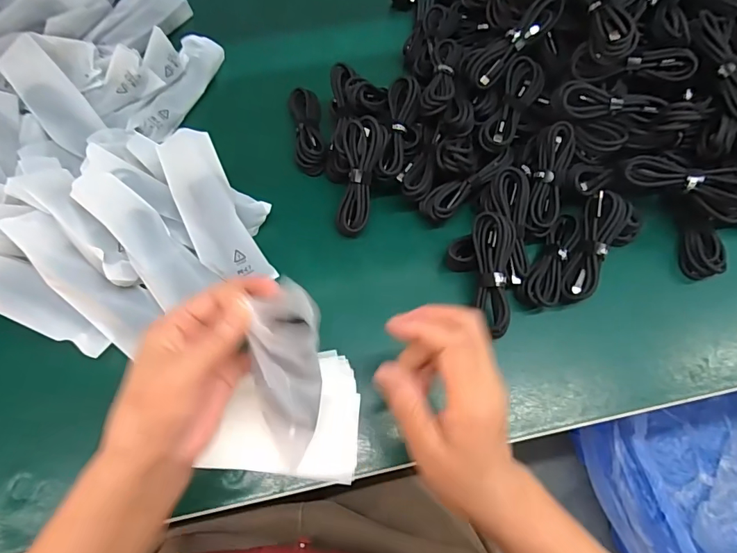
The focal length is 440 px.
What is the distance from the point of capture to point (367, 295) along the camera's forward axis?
1.421 feet

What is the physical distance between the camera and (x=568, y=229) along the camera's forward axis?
452 mm

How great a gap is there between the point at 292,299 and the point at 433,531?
0.306 m

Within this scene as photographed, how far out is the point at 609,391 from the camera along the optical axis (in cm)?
40.2

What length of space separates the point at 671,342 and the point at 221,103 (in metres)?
0.529

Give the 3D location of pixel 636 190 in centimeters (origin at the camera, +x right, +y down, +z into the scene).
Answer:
(27.9, -9.0, 48.7)

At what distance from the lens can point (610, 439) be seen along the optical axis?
947 millimetres

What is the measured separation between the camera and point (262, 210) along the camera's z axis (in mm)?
428

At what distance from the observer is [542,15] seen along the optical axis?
451mm

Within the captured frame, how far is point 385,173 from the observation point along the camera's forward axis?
0.436 m

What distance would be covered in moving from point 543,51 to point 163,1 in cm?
45.5

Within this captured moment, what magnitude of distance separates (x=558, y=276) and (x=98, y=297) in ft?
1.359

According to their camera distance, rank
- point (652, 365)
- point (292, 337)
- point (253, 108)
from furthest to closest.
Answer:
point (253, 108)
point (652, 365)
point (292, 337)

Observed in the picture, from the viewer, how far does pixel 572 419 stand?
0.392 m

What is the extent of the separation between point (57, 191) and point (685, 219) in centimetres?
59.9

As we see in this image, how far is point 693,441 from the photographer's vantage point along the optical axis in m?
1.124

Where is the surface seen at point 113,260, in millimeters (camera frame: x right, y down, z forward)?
(-219, -13, 361)

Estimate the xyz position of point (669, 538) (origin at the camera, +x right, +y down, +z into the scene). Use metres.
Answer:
(0.539, 0.473, 0.842)

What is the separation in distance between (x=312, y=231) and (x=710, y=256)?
15.10 inches

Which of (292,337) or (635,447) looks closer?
(292,337)

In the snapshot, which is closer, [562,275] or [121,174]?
[121,174]

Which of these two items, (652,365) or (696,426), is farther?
(696,426)

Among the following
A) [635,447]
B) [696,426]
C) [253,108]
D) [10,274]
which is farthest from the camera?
[696,426]
